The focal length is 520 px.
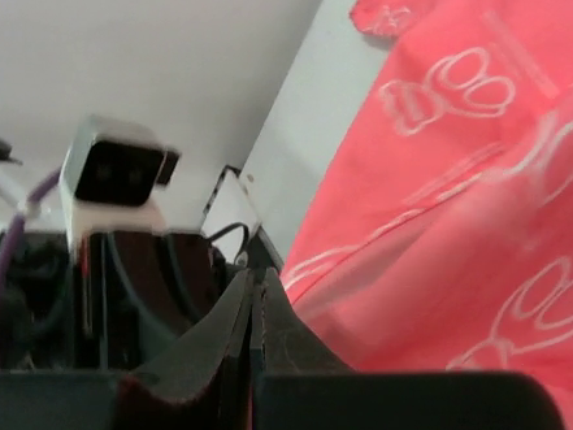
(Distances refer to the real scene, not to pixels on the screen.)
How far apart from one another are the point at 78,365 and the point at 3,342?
0.066 metres

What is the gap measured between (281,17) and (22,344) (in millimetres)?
593

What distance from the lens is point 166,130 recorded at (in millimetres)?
768

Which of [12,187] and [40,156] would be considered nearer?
[12,187]

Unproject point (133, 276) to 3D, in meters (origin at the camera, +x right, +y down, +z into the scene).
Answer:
(-0.073, 0.029, 0.242)

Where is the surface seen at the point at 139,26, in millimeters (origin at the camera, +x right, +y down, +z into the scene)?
(-199, -255, 688)

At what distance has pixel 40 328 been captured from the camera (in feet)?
0.931

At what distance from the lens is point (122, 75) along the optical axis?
71.2 centimetres

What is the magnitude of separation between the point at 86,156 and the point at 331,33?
1.481 ft

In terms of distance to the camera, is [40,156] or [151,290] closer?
[151,290]

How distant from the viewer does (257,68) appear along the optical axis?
0.761 metres

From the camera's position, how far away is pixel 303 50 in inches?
27.73

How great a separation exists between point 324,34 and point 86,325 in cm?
51.9

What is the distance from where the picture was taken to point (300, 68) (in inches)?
27.19

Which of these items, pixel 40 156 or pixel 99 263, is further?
pixel 40 156

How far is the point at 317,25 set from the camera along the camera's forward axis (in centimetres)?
68.5

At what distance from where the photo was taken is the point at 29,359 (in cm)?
28.5

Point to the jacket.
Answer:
(534, 196)
